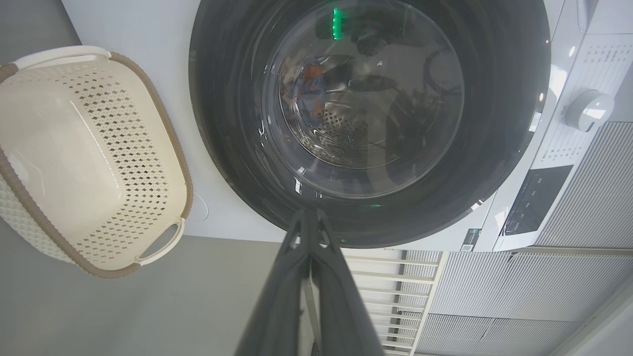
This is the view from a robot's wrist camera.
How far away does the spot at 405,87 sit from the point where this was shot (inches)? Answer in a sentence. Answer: The distance between the lens and the spot at 405,87 is 13.6 in.
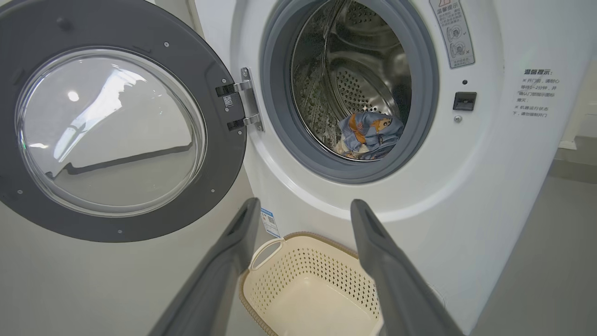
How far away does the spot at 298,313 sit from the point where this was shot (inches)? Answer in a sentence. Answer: The distance between the lens and the spot at 298,313 is 20.5 in.
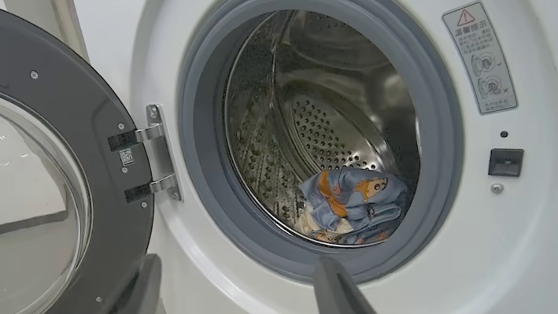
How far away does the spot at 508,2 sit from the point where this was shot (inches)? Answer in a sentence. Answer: The distance between the lens and the spot at 508,2 is 10.8 in.
